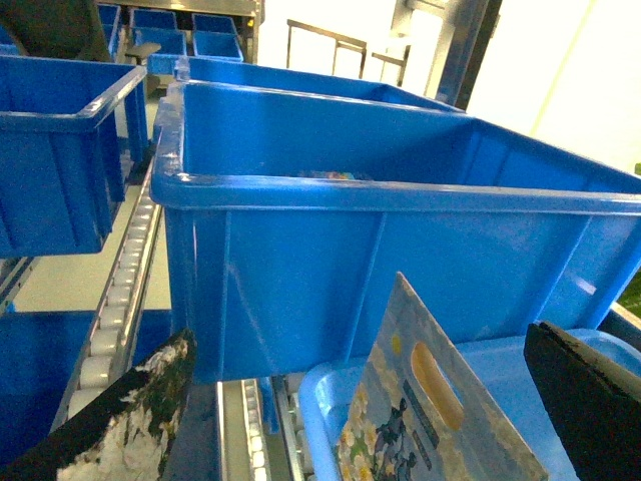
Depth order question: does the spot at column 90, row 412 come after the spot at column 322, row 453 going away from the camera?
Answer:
No
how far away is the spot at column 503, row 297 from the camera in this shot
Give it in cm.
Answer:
About 36.2 cm
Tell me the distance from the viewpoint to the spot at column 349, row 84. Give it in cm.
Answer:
About 87.1 cm
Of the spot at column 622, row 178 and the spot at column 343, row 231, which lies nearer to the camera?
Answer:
The spot at column 343, row 231
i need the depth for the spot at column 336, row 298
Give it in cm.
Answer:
About 29.3 cm
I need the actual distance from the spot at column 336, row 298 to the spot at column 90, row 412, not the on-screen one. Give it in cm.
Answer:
About 22.7 cm
